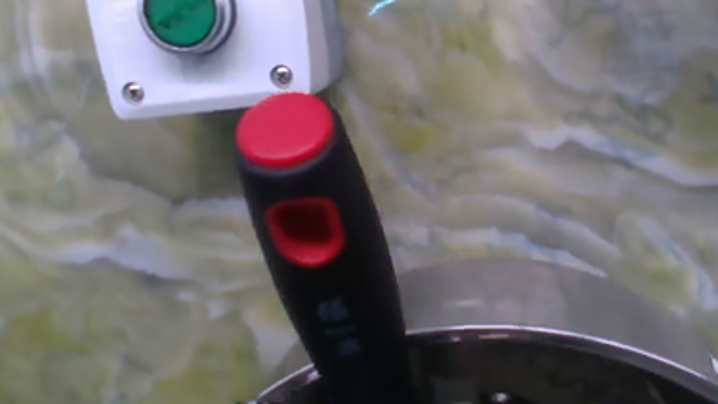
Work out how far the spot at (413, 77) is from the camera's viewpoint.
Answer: ~34.3 centimetres.
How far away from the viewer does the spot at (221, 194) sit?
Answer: ~36.8 centimetres.
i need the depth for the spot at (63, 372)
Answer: ~40.0 centimetres.
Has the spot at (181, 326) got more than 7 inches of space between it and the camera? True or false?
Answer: True.
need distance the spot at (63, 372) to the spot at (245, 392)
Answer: ~8.7 centimetres.
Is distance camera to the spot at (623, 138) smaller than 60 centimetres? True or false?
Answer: True.
